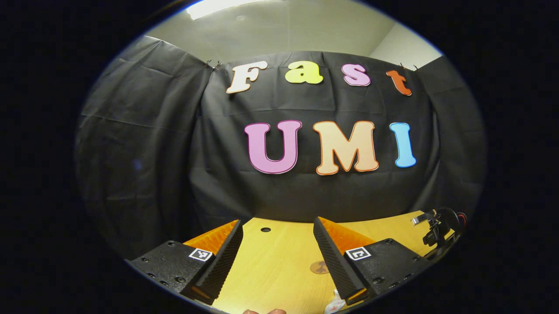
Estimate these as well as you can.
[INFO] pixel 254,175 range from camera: 741 mm
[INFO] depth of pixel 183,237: 590 mm
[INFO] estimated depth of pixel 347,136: 650 mm
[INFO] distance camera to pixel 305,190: 706 mm
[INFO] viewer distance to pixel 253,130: 735 mm
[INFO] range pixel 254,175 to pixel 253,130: 283 mm
